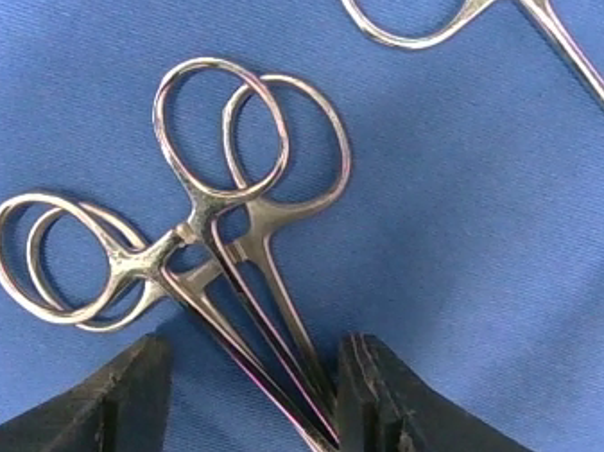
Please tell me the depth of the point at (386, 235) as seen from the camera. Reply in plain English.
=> Estimated at 14.2 centimetres.
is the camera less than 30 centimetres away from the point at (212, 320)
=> Yep
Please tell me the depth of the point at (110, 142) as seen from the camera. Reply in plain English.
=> Maybe 13.7 centimetres.
